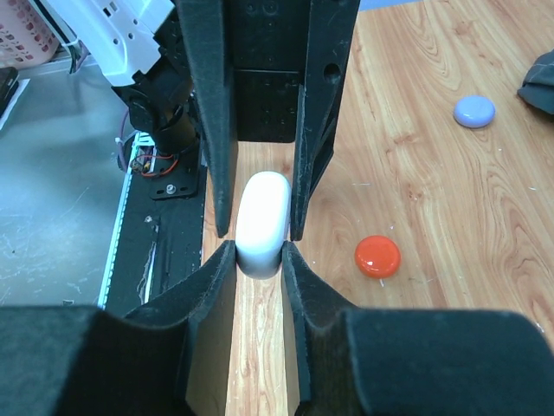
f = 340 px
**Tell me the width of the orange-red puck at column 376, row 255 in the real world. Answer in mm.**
48 mm

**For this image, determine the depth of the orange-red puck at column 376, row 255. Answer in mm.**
370 mm

